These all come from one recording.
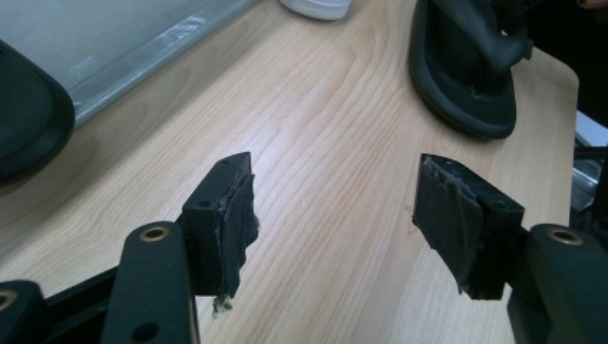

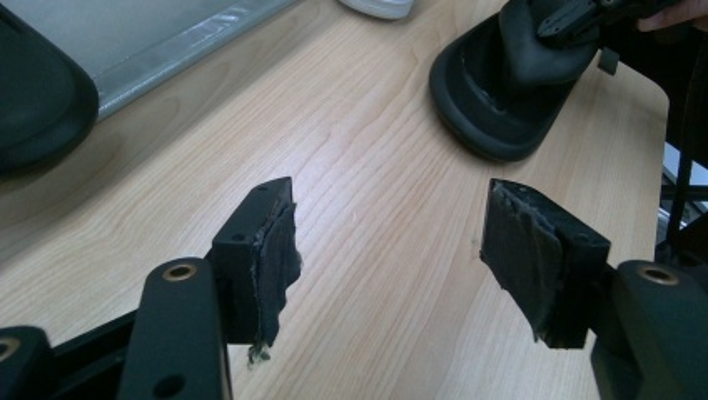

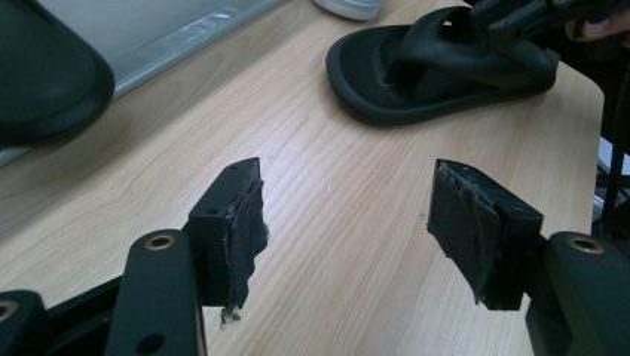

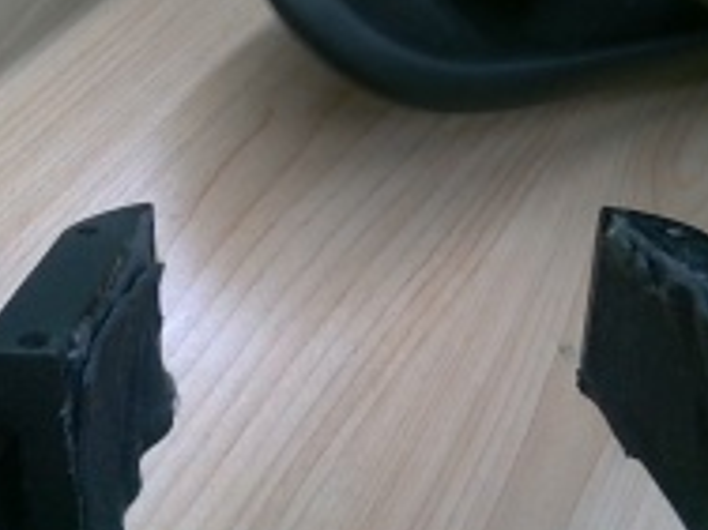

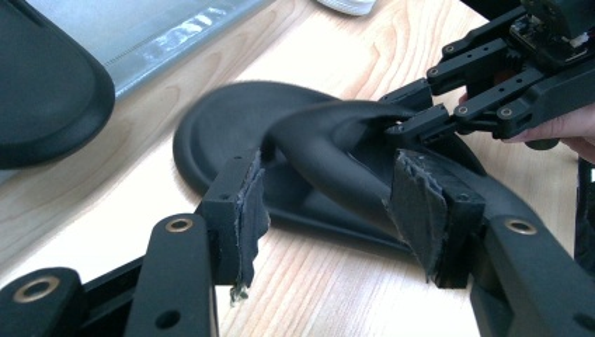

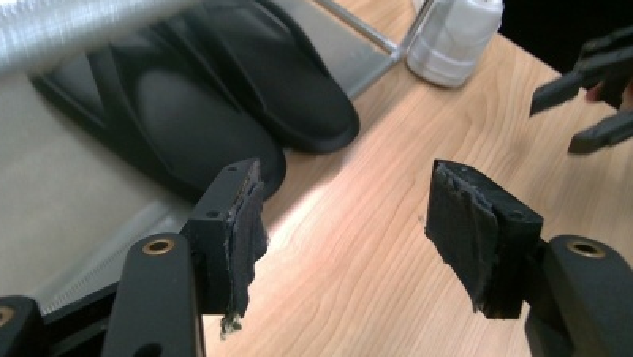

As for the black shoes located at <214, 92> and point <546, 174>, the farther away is point <546, 174>.
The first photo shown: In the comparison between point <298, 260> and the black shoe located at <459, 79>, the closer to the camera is point <298, 260>.
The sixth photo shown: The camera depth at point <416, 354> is 0.260 m.
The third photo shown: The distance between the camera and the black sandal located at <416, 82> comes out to 0.301 m.
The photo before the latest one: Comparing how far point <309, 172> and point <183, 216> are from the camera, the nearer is point <183, 216>.
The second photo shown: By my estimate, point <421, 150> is 0.272 m from the camera.
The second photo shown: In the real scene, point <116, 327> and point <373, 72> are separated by 0.276 m, point to point.
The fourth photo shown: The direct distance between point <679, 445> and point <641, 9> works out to 0.256 m.
